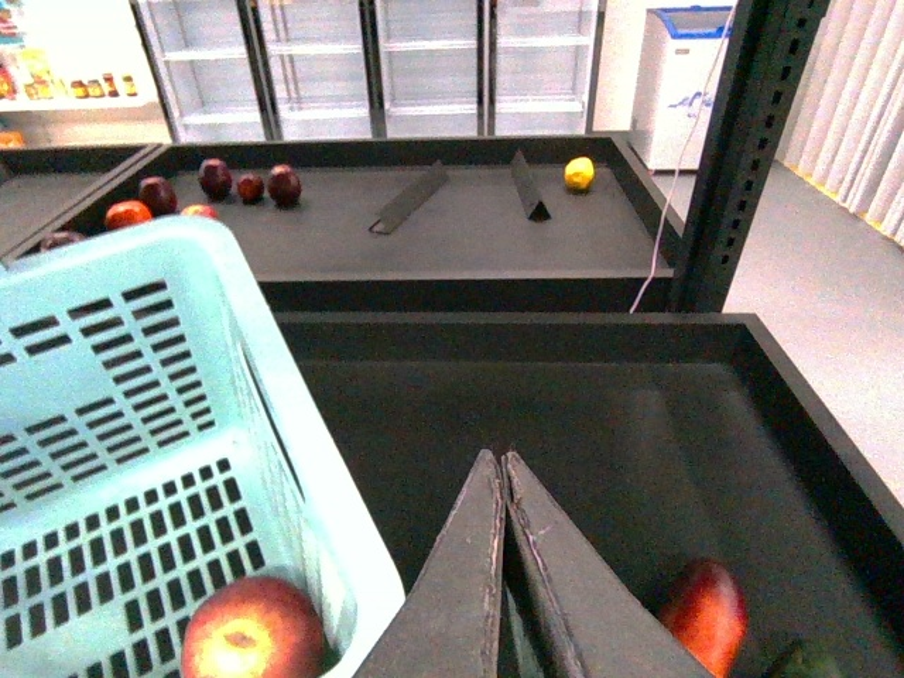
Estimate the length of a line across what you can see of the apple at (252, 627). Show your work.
Actual span ≈ 7.2 cm
Endpoints: (188, 627), (322, 627)
Span in pixels = 322 - 188 = 134 px
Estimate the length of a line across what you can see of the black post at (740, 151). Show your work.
Actual span ≈ 7.7 cm
Endpoints: (707, 139), (771, 162)
Span in pixels = sqrt((771 - 707)^2 + (162 - 139)^2) = 68 px
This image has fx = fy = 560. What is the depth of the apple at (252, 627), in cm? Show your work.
Distance from the camera = focal length * actual span / span in pixels = 560 * 7.2 / 134 = 30.1 cm
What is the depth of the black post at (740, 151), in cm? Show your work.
Distance from the camera = focal length * actual span / span in pixels = 560 * 7.7 / 68 = 63.4 cm
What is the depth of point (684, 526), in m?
0.577
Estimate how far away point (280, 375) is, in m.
0.251
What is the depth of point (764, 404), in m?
0.695
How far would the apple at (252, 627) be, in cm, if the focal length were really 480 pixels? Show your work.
Distance from the camera = focal length * actual span / span in pixels = 480 * 7.2 / 134 = 25.8 cm
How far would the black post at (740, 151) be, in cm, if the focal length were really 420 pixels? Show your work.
Distance from the camera = focal length * actual span / span in pixels = 420 * 7.7 / 68 = 47.6 cm
